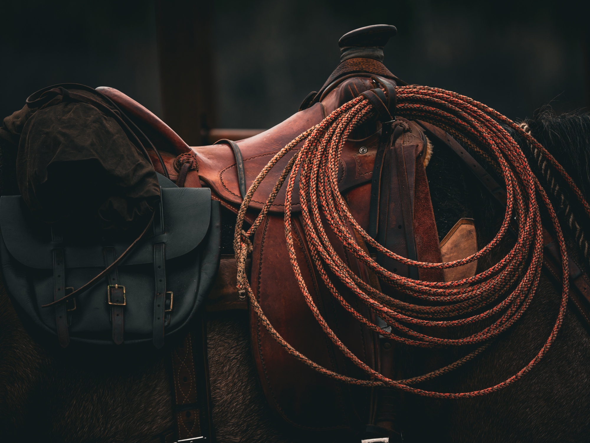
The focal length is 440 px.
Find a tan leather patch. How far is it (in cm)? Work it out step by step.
Position in the image: (459, 249)
Opposite edges: (455, 279), (463, 218)
Size in pixels = √((463 − 455)² + (279 − 218)²) = 62 px
Physical size ≈ 10.8 cm
Depth = focal length × physical size / size in pixels = 440 × 10.8 / 62 = 76.6 cm
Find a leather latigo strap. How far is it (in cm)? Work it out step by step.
Position in the image: (58, 296)
Opposite edges: (57, 247), (63, 346)
Size in pixels = √((63 − 57)² + (346 − 247)²) = 99 px
Physical size ≈ 14.8 cm
Depth = focal length × physical size / size in pixels = 440 × 14.8 / 99 = 65.8 cm
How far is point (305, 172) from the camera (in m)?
0.711
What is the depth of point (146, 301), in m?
0.676
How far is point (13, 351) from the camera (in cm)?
69.6
